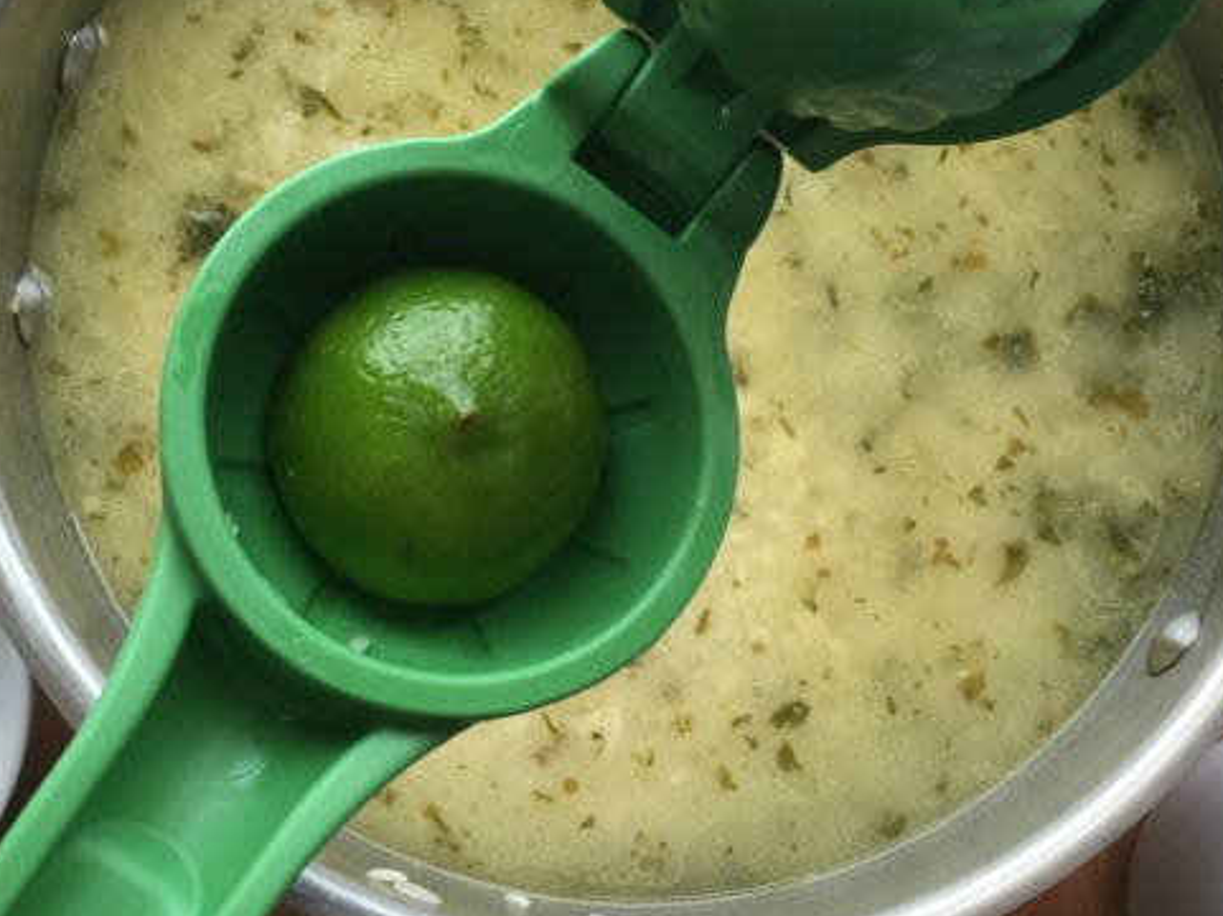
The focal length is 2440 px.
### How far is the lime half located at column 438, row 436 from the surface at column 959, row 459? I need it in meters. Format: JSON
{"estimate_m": 0.161}

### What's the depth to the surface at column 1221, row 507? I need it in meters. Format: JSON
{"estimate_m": 0.517}

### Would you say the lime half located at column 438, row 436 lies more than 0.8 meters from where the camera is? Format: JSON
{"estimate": false}

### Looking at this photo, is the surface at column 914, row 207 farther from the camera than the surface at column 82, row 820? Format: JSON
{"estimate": true}

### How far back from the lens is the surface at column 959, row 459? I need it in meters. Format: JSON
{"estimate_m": 0.517}

